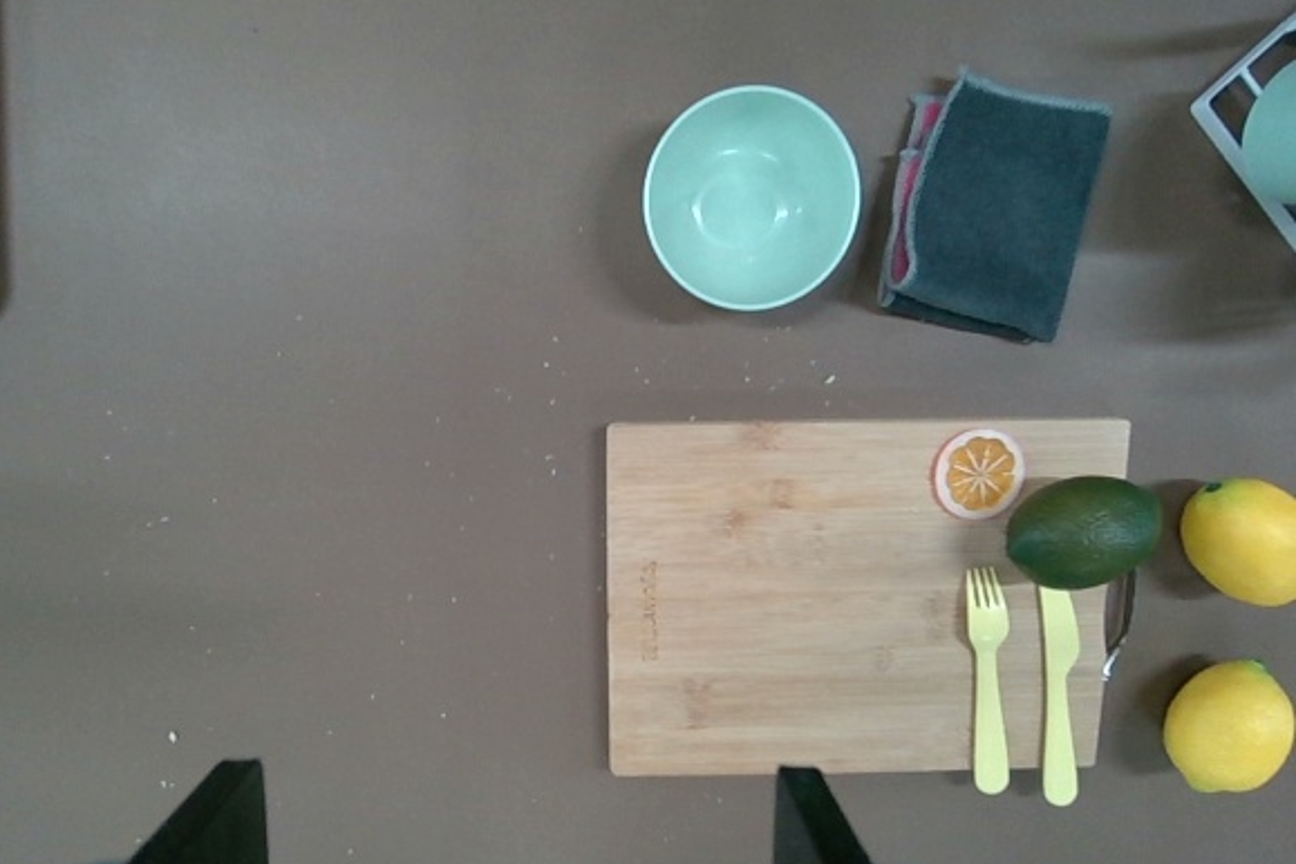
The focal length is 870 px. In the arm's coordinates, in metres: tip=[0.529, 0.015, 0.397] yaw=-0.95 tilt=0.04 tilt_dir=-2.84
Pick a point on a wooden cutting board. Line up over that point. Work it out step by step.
Wooden cutting board: at (786, 569)
Spot straight below the gripper: (570, 467)
Gap right in the image ≈ 0.137 m
Gap up in the image ≈ -0.065 m
Image right, in the arm's axes = (cos(yaw), sin(yaw)) = (cos(-0.95), sin(-0.95)) = (0.582, -0.813)
Image up, in the arm's axes = (-sin(yaw), cos(yaw)) = (0.813, 0.582)
Move = gap right × image right + gap up × image up = 0.137 × (0.582, -0.813) + (-0.065) × (0.813, 0.582) = (0.027, -0.149) m
New position = tip + move = (0.529, 0.015) + (0.027, -0.149) = (0.556, -0.134) m
Length of the move = √(0.027² + (-0.149)²) = 0.151 m
Lined up before moving (within 0.02 m)? 0.151 ≥ 0.02, so no
